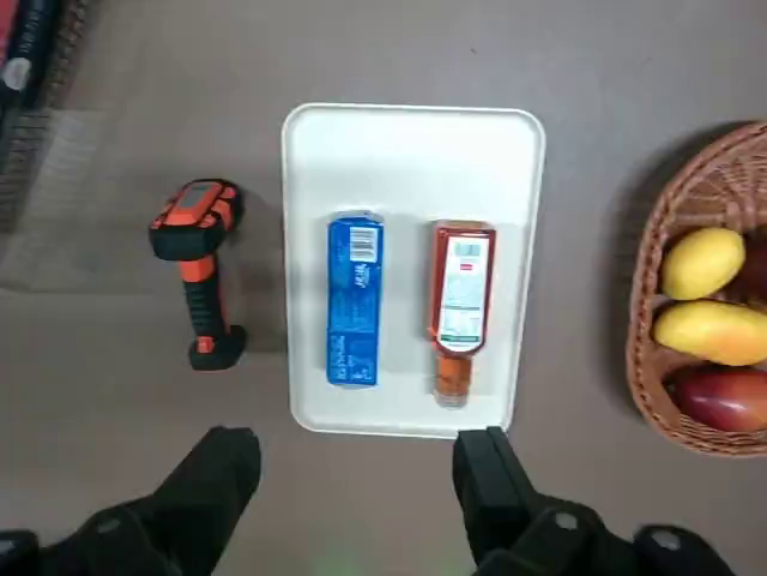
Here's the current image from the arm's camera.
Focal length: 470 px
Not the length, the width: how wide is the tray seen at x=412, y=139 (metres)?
0.27 m
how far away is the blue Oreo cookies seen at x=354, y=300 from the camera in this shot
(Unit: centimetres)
47 cm
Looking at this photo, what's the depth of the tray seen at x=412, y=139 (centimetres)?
47 cm
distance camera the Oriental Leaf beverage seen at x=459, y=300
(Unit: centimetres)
46 cm
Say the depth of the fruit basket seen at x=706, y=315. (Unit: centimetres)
46 cm
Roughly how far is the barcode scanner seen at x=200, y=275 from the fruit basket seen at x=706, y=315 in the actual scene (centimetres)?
50 cm
